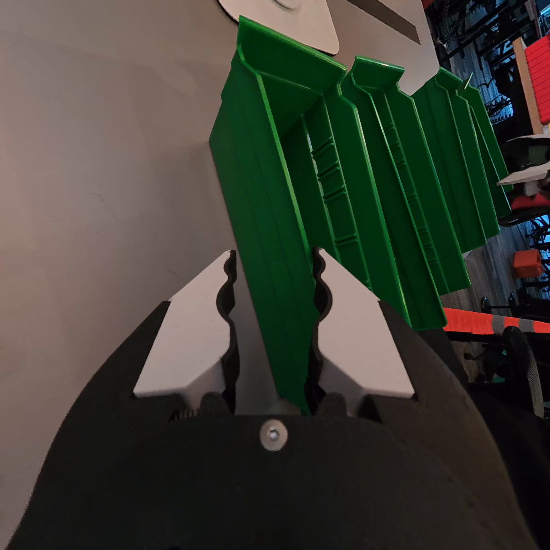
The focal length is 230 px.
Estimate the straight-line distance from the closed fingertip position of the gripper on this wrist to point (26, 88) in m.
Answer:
0.202

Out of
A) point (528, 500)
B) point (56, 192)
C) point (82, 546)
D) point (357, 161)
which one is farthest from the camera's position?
point (528, 500)

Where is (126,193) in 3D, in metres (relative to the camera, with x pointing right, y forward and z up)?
(-0.117, 0.183, 0.064)

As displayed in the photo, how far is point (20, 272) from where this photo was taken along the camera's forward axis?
144 mm

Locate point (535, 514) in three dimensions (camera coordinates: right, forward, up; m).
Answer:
(0.286, 0.253, -0.263)

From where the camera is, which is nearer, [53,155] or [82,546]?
[82,546]

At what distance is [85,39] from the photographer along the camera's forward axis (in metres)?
0.180

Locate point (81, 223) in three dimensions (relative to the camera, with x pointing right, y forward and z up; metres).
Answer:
(-0.137, 0.164, 0.037)

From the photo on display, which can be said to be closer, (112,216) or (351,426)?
(351,426)

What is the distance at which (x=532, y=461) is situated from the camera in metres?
0.282

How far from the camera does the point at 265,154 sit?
156 mm

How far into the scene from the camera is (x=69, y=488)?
0.148 ft

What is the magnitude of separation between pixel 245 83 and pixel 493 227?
512mm

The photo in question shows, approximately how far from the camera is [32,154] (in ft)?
0.505

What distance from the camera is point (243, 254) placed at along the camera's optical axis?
0.723 feet

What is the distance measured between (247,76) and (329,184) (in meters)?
0.106

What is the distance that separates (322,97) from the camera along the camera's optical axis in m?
0.209

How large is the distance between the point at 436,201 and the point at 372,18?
46.5 cm

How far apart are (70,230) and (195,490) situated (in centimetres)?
18.7

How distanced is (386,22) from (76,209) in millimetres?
726

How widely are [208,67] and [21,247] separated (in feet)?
0.776

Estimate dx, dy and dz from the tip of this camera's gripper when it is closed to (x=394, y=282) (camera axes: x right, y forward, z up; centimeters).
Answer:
(10.2, 4.5, -2.2)

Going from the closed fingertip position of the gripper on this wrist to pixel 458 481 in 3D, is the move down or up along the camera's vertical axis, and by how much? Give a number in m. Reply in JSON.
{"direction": "down", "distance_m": 0.056}

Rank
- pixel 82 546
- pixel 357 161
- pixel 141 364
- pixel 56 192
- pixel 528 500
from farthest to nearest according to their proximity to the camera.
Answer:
pixel 528 500 > pixel 357 161 > pixel 56 192 > pixel 141 364 > pixel 82 546

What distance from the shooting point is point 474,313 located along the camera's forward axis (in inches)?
62.84

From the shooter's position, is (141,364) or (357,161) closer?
(141,364)

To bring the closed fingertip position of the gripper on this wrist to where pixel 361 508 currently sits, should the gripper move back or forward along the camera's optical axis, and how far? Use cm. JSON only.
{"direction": "back", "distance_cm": 11.2}
